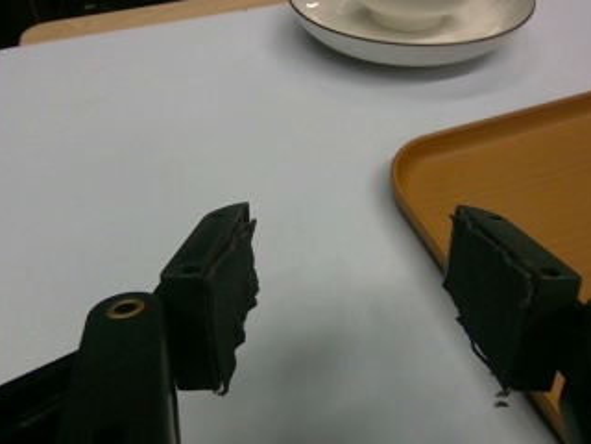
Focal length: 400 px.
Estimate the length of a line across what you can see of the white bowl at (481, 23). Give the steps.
Actual size ≈ 13.1 cm
Edges: (311, 33), (512, 33)
Size in the image = 512 − 311 = 201 px
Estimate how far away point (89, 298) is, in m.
0.171
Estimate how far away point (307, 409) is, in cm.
14.0
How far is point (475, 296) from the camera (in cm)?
9.1
